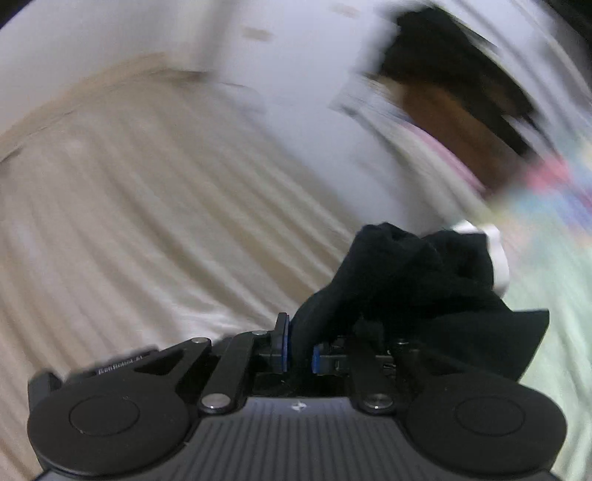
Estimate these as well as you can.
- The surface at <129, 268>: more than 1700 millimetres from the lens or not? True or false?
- false
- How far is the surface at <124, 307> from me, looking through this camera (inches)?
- Estimated at 33.0 inches.
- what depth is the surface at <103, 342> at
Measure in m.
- The camera is 0.753 metres from the surface at <103, 342>.
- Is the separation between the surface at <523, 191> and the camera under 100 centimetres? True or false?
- true
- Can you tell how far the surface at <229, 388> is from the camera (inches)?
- The camera is 2.4 inches from the surface at <229, 388>.
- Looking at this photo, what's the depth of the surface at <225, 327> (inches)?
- The camera is 35.2 inches from the surface at <225, 327>.
